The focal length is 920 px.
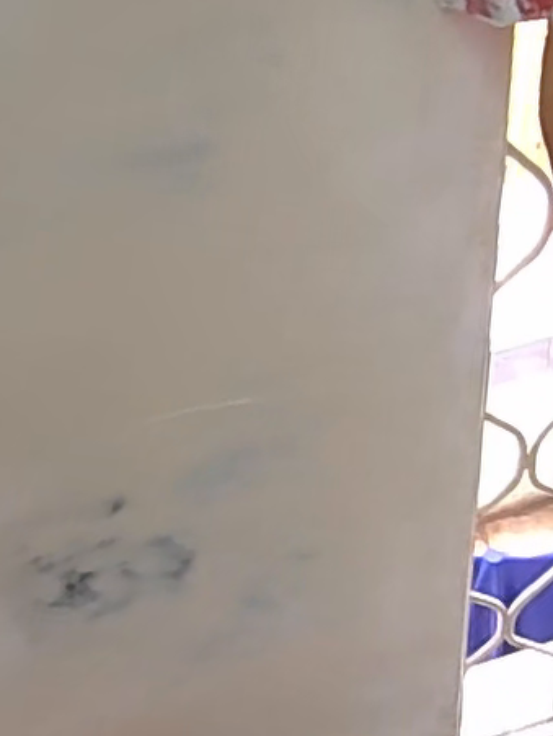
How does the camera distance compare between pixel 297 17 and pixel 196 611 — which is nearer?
pixel 297 17

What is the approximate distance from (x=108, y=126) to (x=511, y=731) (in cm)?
75.5

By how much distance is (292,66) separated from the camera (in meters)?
0.394

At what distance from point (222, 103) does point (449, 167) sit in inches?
4.51

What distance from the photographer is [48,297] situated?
446mm

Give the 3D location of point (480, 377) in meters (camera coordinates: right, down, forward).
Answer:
(0.122, 0.006, 0.548)

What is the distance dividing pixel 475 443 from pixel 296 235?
0.222 metres

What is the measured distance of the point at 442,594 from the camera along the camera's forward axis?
68.2 cm

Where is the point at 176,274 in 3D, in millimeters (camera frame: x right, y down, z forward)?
(-48, -45, 449)

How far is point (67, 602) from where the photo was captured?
58.3cm

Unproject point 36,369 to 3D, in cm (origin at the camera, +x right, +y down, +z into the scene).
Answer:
(-11.9, 0.0, 47.2)

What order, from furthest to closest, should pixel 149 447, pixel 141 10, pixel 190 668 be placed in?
1. pixel 190 668
2. pixel 149 447
3. pixel 141 10

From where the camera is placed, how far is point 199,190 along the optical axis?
42.3 cm

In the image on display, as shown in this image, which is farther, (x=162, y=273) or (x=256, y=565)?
(x=256, y=565)

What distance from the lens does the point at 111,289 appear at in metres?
0.449

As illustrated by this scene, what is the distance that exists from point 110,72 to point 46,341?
142mm

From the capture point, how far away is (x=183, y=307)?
1.507ft

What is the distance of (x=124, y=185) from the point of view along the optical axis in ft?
1.367

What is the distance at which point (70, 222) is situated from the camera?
424mm

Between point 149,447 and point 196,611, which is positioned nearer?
point 149,447

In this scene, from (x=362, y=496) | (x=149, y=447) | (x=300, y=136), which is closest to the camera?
(x=300, y=136)

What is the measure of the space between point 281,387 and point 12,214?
167 millimetres

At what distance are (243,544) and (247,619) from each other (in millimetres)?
84
